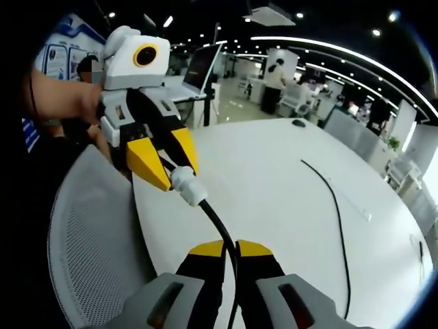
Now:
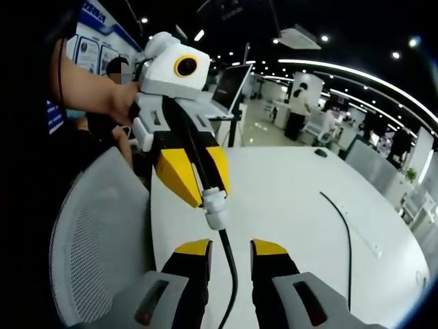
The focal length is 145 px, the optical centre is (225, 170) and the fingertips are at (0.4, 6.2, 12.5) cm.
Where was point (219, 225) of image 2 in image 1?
[193, 197]
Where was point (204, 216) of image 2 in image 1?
[180, 197]
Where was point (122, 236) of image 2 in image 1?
[112, 232]
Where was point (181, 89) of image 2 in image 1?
[144, 78]
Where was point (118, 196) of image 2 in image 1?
[102, 194]
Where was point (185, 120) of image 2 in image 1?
[150, 108]
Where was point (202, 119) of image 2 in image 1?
[167, 104]
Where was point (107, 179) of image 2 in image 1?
[89, 180]
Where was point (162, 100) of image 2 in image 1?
[126, 93]
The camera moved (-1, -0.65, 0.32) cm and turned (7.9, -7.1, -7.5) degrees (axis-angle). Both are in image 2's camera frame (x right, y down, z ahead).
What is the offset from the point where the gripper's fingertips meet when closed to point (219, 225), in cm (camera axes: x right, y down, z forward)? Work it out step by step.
Same point in image 1: (193, 197)
Lens distortion: too large to triangulate
Depth ≈ 10.6 cm
Right of the camera ≈ -0.4 cm
Down from the camera ≈ 4.2 cm
Offset = (right, down, depth) - fingertips = (-0.4, 4.2, 10.6) - (0.4, 6.2, 12.5) = (-0.8, -2.0, -1.9) cm
Between the fingers? no
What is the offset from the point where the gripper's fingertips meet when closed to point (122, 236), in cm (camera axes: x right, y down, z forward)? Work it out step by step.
Same point in image 1: (112, 232)
Lens distortion: too large to triangulate
Depth ≈ 20.4 cm
Right of the camera ≈ -19.9 cm
Down from the camera ≈ 12.7 cm
Offset = (right, down, depth) - fingertips = (-19.9, 12.7, 20.4) - (0.4, 6.2, 12.5) = (-20.3, 6.5, 7.9) cm
Between the fingers? no
